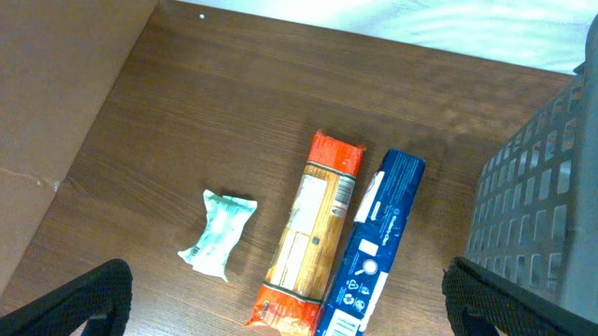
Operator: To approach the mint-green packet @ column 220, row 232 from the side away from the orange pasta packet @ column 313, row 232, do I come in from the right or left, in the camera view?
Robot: Left.
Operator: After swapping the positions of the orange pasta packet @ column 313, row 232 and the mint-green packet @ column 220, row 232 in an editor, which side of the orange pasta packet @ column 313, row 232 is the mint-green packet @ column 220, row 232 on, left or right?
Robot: Right.
